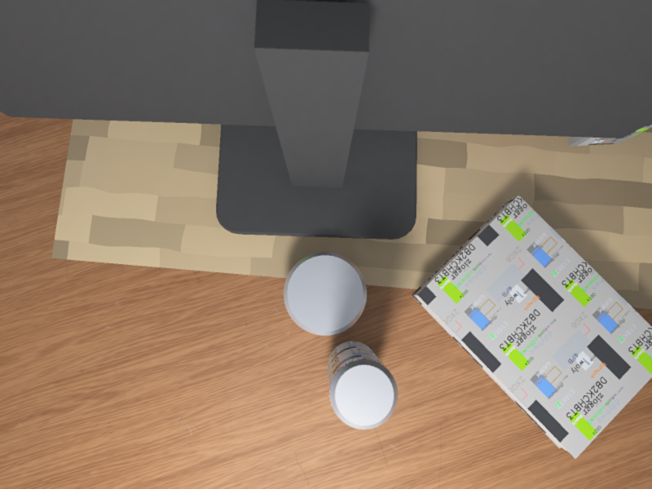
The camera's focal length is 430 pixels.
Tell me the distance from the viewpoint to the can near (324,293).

About 0.438 metres.

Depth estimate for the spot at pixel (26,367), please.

About 0.462 metres.

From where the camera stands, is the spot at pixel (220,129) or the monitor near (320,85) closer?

The monitor near (320,85).

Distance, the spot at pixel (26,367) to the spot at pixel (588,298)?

About 0.594 metres.

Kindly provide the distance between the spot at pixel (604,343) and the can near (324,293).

About 0.289 metres.

